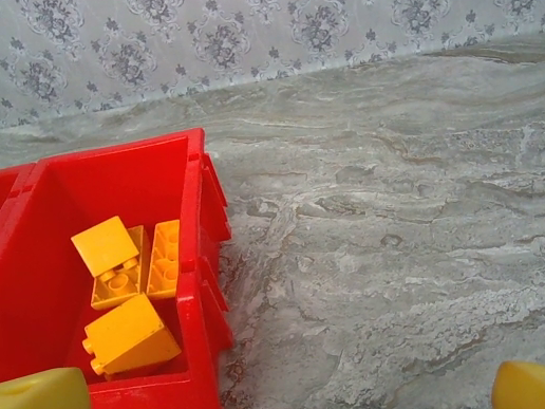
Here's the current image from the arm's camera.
How far ahead of your fingertips is the red tray at (21, 313), counting only the way the gripper faces? No need to be exact.
=> About 12cm.
What direction, left or right, puts the gripper in line with the red tray at (21, 313)?
=> Left.
